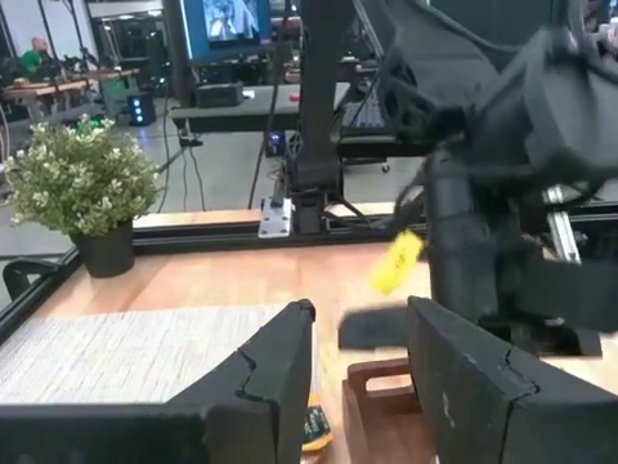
distance from camera to pixel (178, 96)?
A: 1140 millimetres
B: 592 millimetres
A

What is the range offset of pixel (245, 279) behind pixel (510, 80)?
A: 245 millimetres
B: 158 millimetres
C: 381 millimetres
C

What distance is pixel (243, 154) from the camera at?
A: 1934 millimetres
B: 8468 millimetres
C: 4047 millimetres
C

which of pixel (8, 102) and pixel (475, 112) does the camera see from farther away
A: pixel (475, 112)
B: pixel (8, 102)
B

